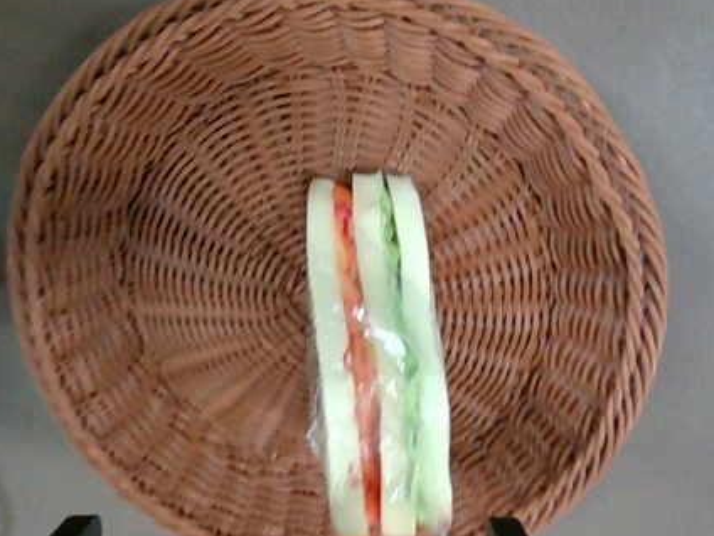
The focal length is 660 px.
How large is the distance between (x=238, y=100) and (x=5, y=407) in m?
0.241

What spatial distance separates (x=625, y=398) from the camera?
0.282 metres

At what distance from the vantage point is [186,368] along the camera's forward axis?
0.349m

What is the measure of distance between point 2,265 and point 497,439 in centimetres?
28.5

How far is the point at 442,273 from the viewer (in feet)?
1.017

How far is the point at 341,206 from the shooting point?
282 mm

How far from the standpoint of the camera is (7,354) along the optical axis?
37.5cm

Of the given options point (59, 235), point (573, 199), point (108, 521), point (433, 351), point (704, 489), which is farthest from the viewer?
point (108, 521)

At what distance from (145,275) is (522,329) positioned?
0.632 ft

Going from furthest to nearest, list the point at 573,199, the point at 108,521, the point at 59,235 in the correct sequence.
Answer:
the point at 108,521
the point at 59,235
the point at 573,199

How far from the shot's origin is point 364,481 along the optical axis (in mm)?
238

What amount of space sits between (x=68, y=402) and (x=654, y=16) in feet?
1.057

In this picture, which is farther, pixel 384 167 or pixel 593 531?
pixel 593 531

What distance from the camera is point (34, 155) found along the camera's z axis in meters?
0.278

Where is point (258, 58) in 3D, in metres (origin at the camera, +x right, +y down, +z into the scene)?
(-0.042, -0.089, 0.287)

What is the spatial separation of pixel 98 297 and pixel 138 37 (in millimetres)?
133

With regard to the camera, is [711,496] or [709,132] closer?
[709,132]

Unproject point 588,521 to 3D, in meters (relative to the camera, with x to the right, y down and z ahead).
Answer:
(0.135, 0.148, 0.371)

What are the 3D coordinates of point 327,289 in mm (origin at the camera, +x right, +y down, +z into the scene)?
(-12, 9, 266)

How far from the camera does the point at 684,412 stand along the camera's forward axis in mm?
343

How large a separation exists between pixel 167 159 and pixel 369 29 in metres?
0.117

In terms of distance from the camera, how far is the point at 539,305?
319 millimetres

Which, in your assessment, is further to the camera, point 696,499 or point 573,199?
point 696,499
